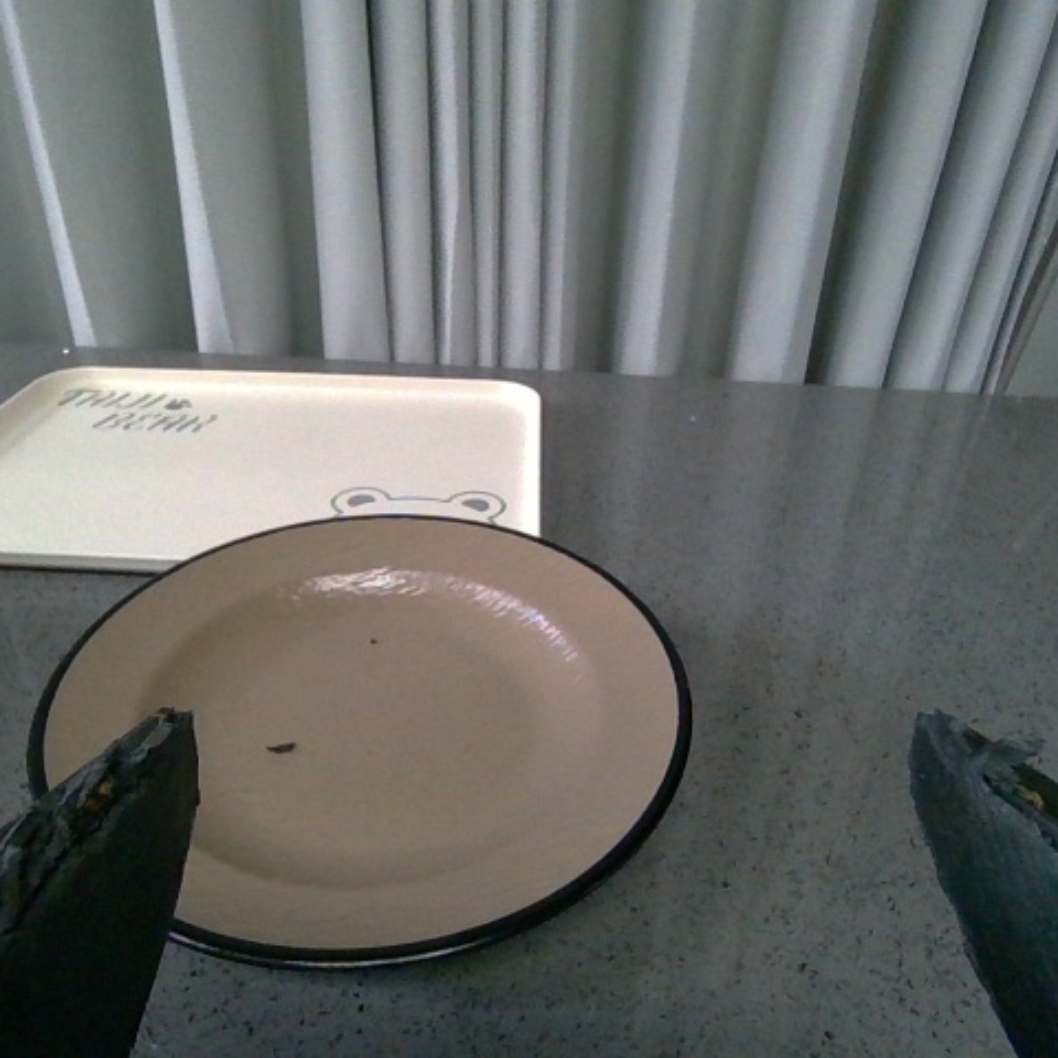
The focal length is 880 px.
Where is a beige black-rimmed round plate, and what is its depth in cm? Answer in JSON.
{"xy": [441, 710], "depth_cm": 34.4}
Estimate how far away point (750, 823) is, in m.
0.316
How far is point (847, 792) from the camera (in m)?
0.330
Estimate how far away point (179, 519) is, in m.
0.502
